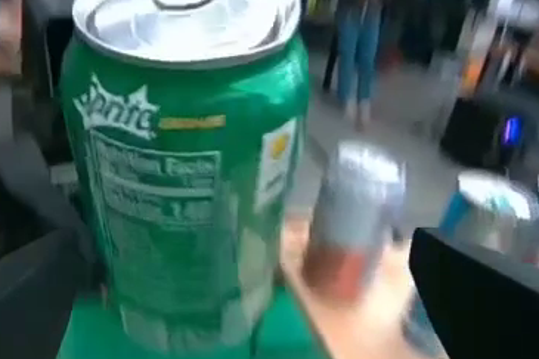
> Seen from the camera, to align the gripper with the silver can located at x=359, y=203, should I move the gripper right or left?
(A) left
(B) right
(B)
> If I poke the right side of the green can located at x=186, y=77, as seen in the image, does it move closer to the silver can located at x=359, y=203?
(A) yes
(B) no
(B)
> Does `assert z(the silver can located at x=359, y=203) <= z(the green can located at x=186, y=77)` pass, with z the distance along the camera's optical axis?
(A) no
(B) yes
(A)
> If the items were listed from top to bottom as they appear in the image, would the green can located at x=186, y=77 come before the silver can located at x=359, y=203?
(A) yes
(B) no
(A)
